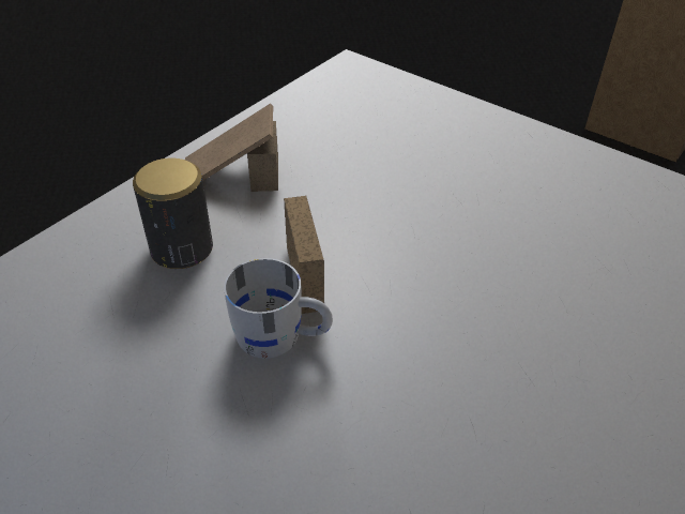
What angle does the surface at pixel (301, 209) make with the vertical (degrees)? 90 degrees
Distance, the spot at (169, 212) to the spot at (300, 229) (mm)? 141 millimetres
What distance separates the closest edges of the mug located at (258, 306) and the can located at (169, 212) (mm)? 97 millimetres
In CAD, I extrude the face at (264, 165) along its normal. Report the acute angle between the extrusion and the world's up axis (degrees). 90 degrees
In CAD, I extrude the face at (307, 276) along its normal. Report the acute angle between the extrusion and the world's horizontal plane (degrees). 0 degrees
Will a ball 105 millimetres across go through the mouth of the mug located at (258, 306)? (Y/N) N
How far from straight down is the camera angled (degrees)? 46 degrees
